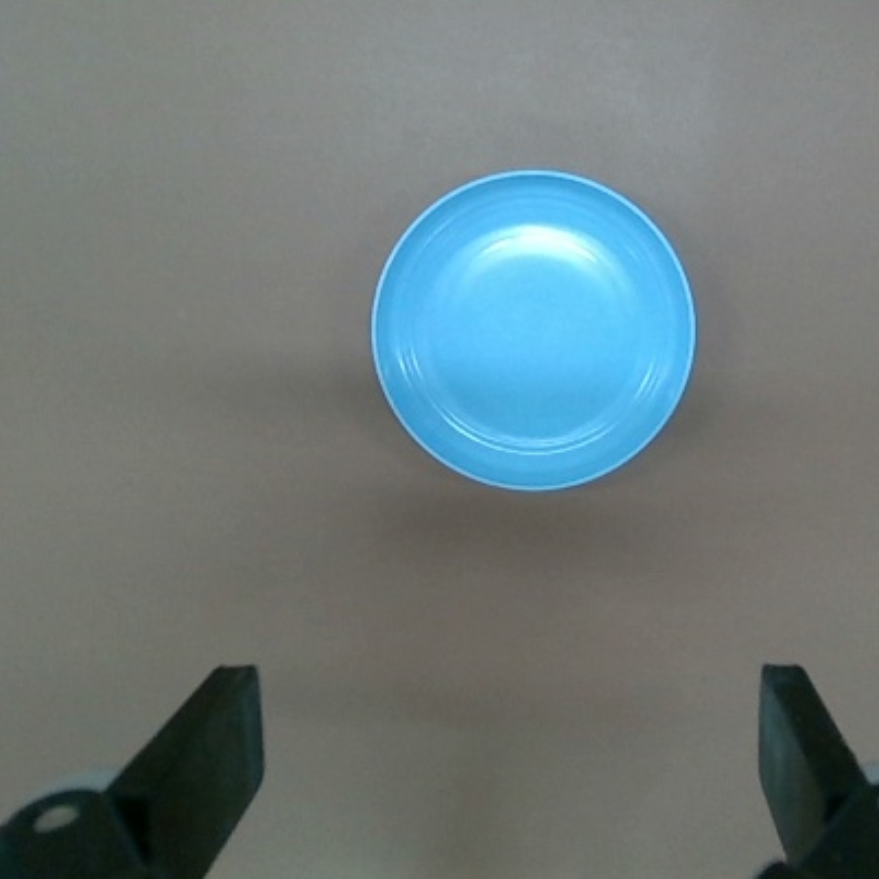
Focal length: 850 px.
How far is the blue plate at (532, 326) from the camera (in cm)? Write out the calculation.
Physical span ≈ 19.7 cm
Edge pixels: (372, 330), (694, 330)
Apparent span = 694 − 372 = 322 px
Depth = focal length × physical span ÷ apparent span = 850 × 19.7 ÷ 322 = 52.0 cm
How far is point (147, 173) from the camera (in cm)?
51.7
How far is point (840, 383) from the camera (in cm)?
55.7
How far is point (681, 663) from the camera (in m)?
0.59
